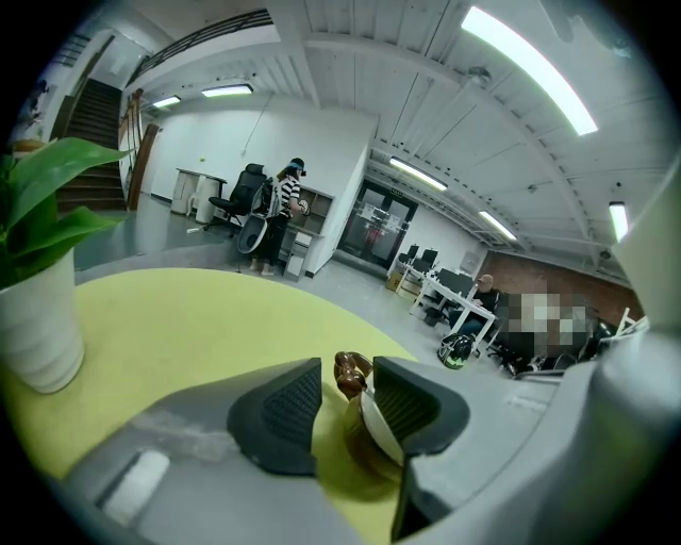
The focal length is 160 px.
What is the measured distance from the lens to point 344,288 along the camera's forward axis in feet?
8.497

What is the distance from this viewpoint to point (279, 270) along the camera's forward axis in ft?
7.160

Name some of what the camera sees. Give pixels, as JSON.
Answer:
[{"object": "cup", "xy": [375, 439]}, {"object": "spoon handle", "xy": [349, 372]}]

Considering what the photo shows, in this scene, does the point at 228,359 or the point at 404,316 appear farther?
the point at 404,316

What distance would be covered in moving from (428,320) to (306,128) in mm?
3724

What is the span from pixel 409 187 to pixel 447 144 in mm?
1863

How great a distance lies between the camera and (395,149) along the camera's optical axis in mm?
2460

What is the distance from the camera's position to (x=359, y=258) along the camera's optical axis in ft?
14.070

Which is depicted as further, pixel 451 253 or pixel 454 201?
pixel 451 253

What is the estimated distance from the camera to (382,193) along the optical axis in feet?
12.786

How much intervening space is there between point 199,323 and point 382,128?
3252 millimetres

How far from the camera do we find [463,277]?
1.806 meters

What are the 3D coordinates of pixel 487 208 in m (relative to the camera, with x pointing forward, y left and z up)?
(2.535, -2.999, 1.402)

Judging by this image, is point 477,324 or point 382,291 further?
point 382,291

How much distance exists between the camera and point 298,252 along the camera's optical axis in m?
2.019

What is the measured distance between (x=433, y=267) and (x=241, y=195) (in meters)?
3.425

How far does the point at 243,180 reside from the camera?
200.3 centimetres

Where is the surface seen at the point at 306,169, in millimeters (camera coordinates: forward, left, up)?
(2061, 538, 1537)
